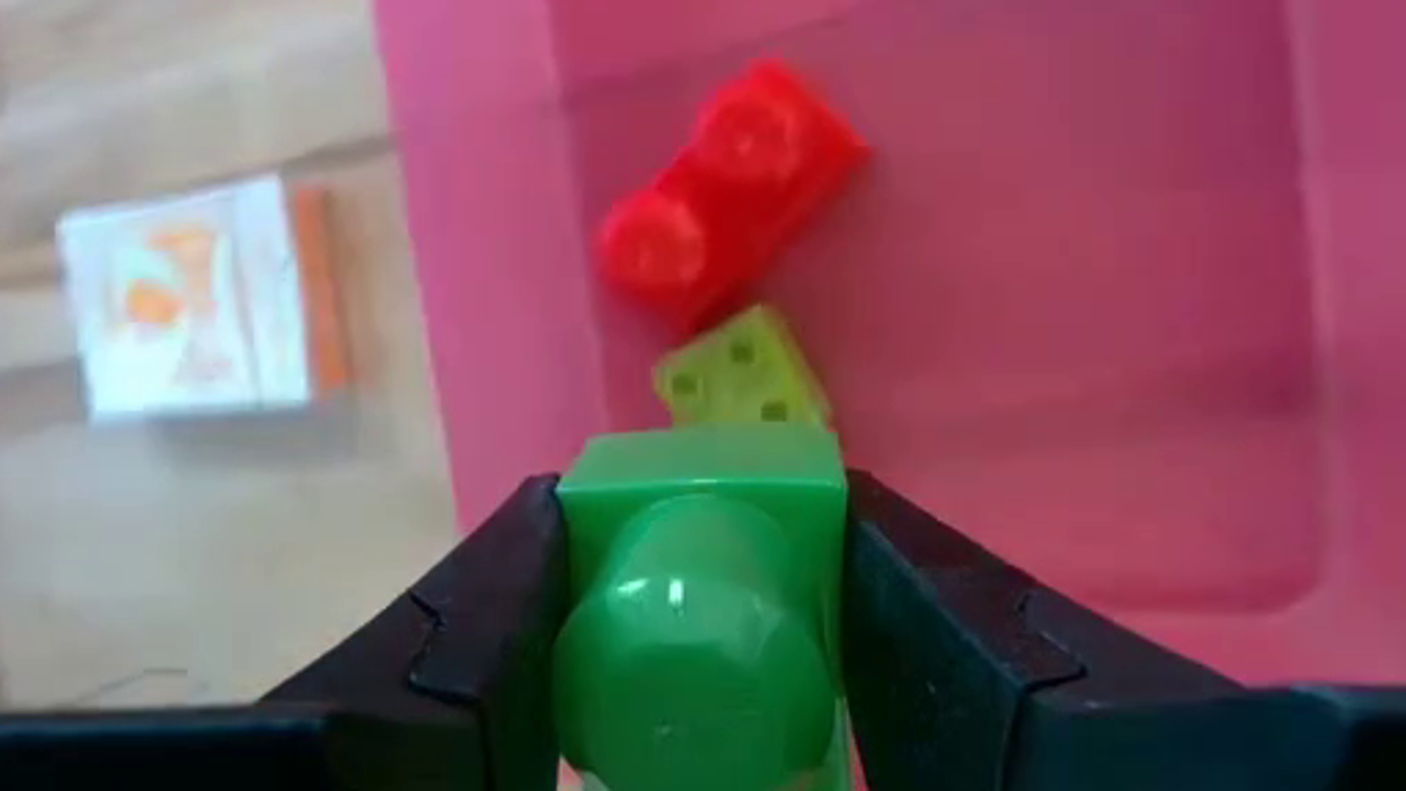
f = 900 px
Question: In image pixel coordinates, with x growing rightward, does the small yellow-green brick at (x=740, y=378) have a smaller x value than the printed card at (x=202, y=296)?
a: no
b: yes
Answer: a

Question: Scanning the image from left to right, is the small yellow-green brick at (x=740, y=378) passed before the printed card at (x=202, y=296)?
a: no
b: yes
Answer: a

